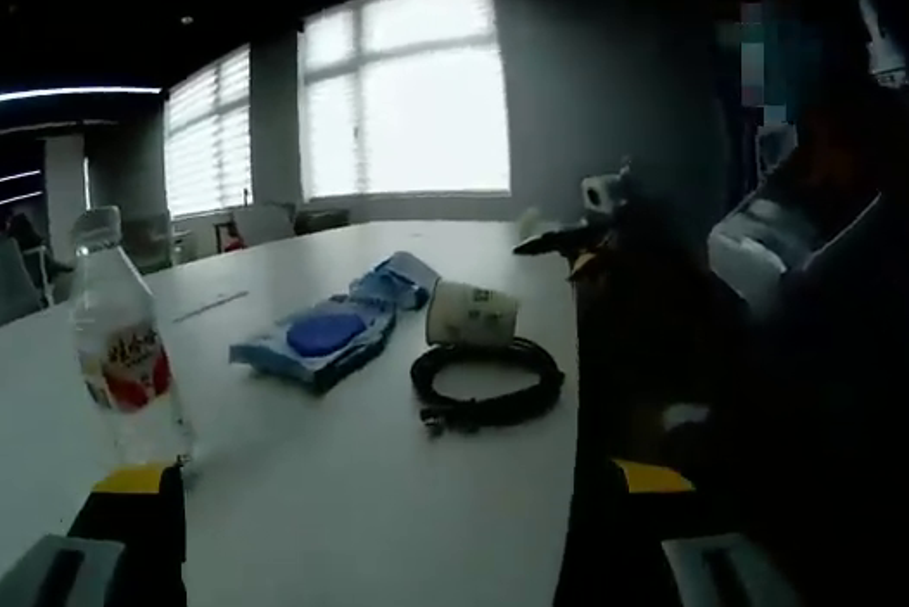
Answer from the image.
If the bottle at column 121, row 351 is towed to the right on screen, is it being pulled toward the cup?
Yes
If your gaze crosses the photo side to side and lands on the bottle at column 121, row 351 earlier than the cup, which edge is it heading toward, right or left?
Right
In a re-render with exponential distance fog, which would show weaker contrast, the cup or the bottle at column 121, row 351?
The cup
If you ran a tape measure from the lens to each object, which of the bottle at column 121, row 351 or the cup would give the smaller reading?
The bottle
